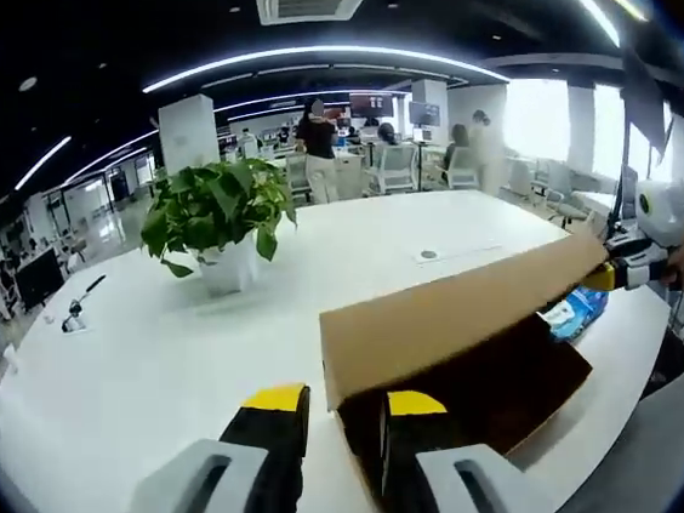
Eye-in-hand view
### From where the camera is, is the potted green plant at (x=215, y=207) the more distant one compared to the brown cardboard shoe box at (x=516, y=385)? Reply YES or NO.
YES

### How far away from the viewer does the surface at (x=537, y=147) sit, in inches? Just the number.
131.0

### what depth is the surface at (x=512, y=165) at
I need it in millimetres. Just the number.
3722

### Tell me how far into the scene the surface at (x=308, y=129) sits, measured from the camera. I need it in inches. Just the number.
97.0

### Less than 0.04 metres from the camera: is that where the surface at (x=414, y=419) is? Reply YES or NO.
NO

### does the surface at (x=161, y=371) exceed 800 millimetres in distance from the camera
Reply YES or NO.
NO

